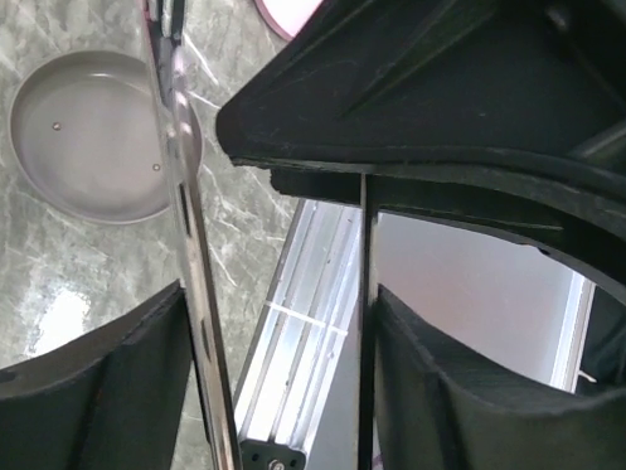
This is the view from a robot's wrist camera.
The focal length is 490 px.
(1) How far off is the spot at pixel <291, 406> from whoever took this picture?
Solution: About 42.1 cm
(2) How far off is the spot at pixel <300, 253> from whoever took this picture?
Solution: About 42.2 cm
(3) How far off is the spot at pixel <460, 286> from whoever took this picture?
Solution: About 56.2 cm
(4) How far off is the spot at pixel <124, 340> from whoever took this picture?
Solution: About 9.4 cm
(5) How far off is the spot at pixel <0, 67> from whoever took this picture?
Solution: About 28.2 cm
